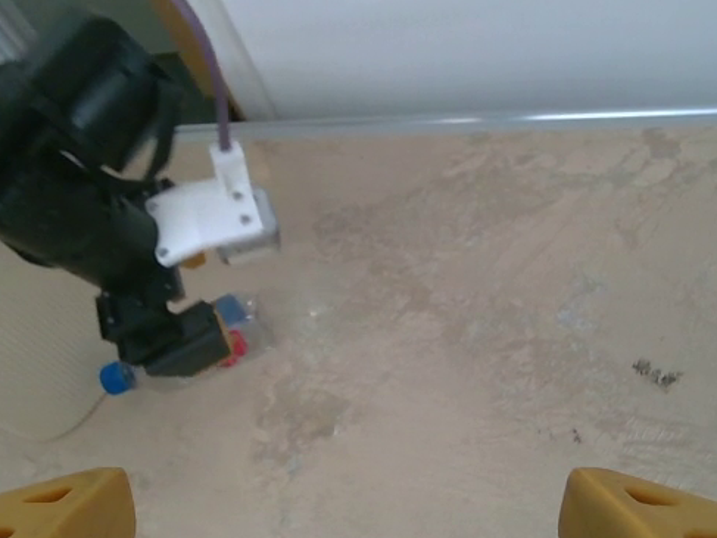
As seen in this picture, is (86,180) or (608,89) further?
(608,89)

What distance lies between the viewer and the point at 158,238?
355 millimetres

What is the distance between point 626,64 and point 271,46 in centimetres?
44.1

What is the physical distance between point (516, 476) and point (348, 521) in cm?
12.5

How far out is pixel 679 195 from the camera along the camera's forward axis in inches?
20.07

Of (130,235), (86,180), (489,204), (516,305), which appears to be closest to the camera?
(86,180)

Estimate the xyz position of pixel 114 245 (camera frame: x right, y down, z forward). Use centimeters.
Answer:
(-14.2, -1.4, 33.1)

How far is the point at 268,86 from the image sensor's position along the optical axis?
851mm

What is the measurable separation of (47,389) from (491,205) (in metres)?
0.45

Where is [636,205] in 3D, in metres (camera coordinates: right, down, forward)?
(0.244, -0.055, 0.516)

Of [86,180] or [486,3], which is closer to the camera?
[86,180]

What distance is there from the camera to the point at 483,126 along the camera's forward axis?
0.65m

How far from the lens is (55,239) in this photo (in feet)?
1.00

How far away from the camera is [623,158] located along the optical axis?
1.823 feet

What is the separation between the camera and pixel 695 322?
1.420 ft

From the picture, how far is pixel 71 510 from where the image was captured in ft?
0.24

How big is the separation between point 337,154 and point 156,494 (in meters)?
0.42

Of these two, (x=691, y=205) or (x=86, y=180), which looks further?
(x=691, y=205)

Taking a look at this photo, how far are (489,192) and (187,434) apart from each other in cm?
36.8

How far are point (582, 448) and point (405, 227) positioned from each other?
273 millimetres

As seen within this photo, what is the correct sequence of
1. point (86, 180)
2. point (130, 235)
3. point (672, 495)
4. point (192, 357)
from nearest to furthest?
point (672, 495)
point (86, 180)
point (130, 235)
point (192, 357)

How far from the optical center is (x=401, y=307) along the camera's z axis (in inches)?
20.77

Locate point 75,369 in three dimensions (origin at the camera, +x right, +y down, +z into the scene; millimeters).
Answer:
(-263, 93, 527)
